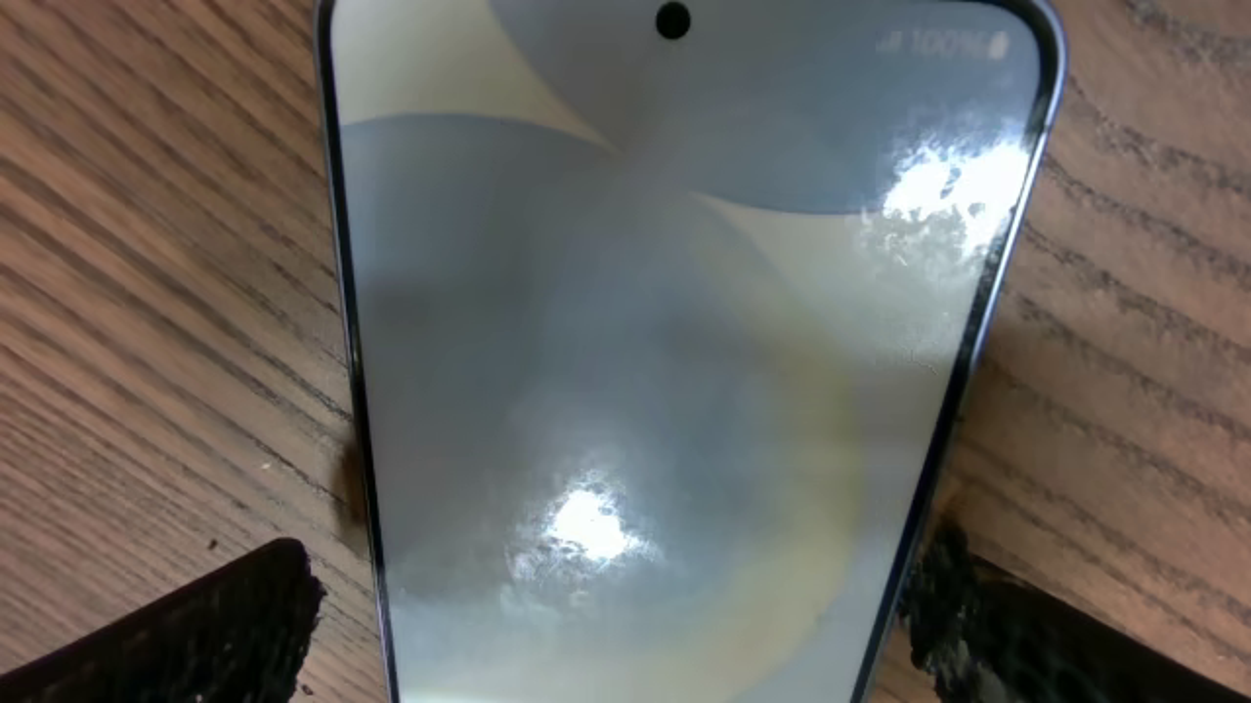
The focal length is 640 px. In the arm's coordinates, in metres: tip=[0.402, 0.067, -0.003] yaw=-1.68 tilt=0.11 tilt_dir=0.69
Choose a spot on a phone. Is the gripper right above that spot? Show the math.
Phone: at (665, 354)
Where the gripper would land: (621, 577)
Gap right in the picture ≈ 0.006 m
Gap up in the picture ≈ 0.039 m
Picture right, in the arm's axes = (cos(yaw), sin(yaw)) = (cos(-1.68), sin(-1.68)) = (-0.109, -0.994)
Picture up, in the arm's axes = (-sin(yaw), cos(yaw)) = (0.994, -0.109)
Move = gap right × picture right + gap up × picture up = 0.006 × (-0.109, -0.994) + 0.039 × (0.994, -0.109) = (0.038, -0.010) m
Goal = tip + move = (0.402, 0.067) + (0.038, -0.010) = (0.440, 0.057) m
Length of the move = √(0.038² + (-0.010)²) = 0.039 m
Lined up (within 0.02 m)? 0.039 ≥ 0.02, so no
